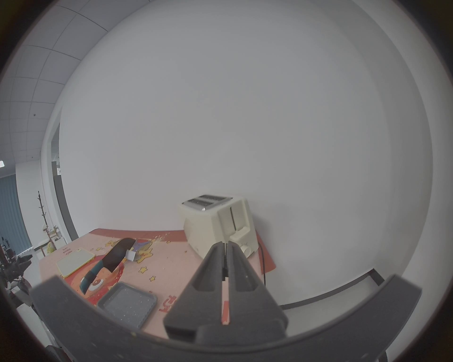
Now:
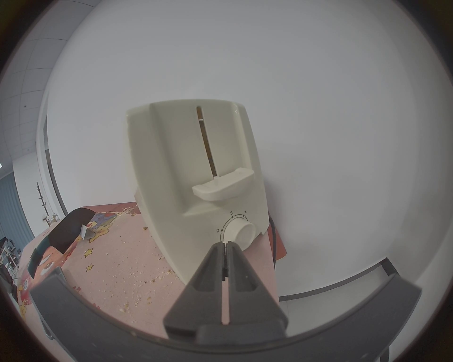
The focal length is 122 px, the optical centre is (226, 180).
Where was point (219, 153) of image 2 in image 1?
[237, 222]
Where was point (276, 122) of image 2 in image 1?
[265, 184]
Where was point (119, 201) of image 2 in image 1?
[145, 229]
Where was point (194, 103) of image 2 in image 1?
[229, 206]
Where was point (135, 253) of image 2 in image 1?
[187, 266]
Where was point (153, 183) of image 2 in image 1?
[219, 237]
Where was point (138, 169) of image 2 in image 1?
[215, 234]
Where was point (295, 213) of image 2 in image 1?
[279, 239]
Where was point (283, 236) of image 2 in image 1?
[273, 254]
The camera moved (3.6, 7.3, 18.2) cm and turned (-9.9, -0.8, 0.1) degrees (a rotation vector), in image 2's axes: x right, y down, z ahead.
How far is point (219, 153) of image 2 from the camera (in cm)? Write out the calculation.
In image 1: (237, 222)
Lens distortion: small
Without the rotation = (237, 222) rotated by (9.9, 0.8, -0.1) degrees = (238, 200)
Disparity in y = 200 - 153 = 47 px
Pixels from centre = 200 - 180 = 20 px
Depth = (focal length * move down - pixels from centre * move ahead) / disparity = (122 * 7.3 - 20 * 18.2) / 47 = (890.6 - 364) / 47 = 526.6 / 47 = 11.2 cm
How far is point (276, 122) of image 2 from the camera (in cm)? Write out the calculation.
In image 1: (265, 184)
Lens distortion: too large to triangulate
Estimated depth ~ 25.1 cm
